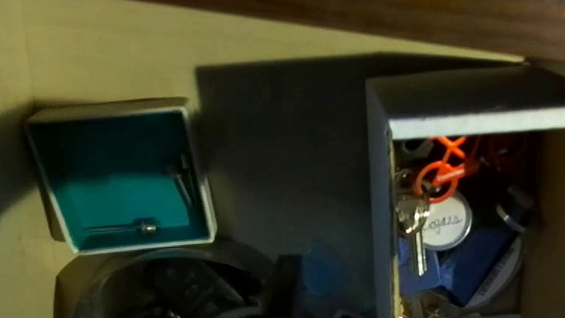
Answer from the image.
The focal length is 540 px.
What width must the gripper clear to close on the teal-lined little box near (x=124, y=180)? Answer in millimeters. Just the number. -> 74
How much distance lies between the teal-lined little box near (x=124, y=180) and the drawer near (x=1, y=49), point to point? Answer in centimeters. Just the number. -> 7.4
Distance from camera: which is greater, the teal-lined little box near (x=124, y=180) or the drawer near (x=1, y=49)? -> teal-lined little box
